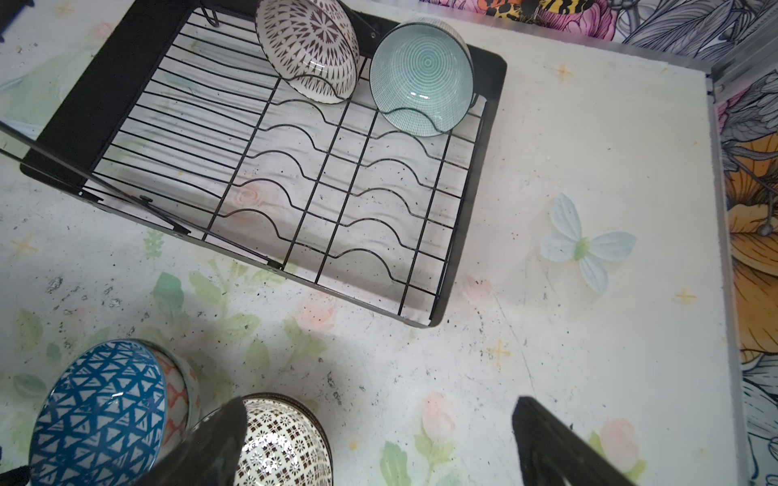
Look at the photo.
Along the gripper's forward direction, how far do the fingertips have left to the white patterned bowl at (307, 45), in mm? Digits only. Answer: 334
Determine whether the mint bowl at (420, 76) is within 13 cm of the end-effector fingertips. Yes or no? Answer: no
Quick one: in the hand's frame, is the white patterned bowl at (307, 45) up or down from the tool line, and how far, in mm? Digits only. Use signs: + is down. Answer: -153
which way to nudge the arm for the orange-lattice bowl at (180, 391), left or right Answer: left
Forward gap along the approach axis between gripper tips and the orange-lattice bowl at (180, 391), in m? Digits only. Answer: 0.089
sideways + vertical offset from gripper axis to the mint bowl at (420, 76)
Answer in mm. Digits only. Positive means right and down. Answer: 47, -119
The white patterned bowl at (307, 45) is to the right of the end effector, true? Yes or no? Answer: no
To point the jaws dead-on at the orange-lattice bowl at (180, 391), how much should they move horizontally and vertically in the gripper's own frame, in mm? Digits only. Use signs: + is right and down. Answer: -158, 99
